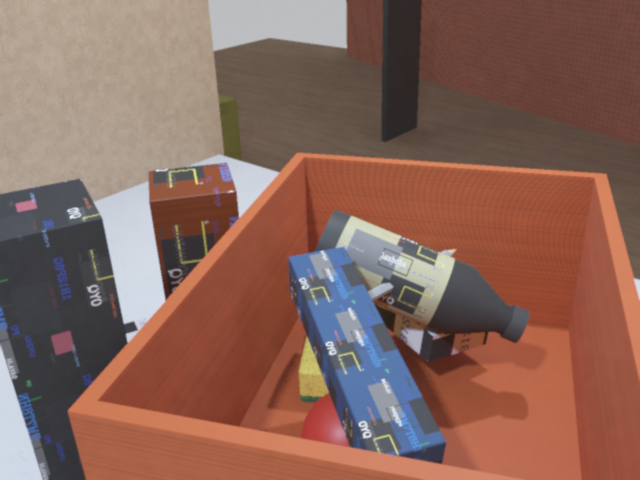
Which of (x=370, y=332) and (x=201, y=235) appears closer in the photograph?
(x=370, y=332)

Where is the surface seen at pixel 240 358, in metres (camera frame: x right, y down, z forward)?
(-0.067, 0.100, 0.554)

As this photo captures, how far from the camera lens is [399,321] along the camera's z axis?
24.04 inches

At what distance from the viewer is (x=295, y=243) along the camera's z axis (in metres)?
0.67

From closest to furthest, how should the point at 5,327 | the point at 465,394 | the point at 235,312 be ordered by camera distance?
the point at 5,327
the point at 235,312
the point at 465,394

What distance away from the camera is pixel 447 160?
11.156ft

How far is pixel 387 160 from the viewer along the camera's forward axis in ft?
2.16

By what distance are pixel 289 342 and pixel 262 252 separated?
0.434 feet

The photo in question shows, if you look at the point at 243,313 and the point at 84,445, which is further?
the point at 243,313

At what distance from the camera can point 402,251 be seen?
549 millimetres

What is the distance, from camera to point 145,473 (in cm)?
35.2

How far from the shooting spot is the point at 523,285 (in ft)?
2.20

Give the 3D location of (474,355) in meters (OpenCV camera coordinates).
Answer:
(0.151, 0.113, 0.644)

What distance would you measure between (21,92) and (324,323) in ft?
2.10

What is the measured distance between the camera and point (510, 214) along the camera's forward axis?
0.64 m

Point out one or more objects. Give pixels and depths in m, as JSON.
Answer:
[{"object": "bottle", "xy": [423, 281], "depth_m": 0.540}]

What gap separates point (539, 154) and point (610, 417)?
321.5 cm

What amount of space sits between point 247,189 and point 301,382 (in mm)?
512
